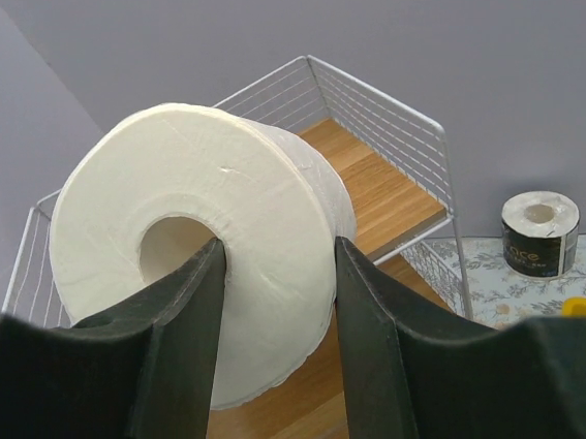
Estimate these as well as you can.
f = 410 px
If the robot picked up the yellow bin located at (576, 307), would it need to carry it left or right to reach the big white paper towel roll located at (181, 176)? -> left
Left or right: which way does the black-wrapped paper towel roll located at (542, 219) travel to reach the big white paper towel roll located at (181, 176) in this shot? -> left
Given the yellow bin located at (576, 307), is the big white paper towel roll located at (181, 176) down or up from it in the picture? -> up
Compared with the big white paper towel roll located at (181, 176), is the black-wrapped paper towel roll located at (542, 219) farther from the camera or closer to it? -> farther
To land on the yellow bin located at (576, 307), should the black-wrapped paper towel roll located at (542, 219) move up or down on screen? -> down
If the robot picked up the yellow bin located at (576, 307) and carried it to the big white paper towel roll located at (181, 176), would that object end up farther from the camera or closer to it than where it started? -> closer
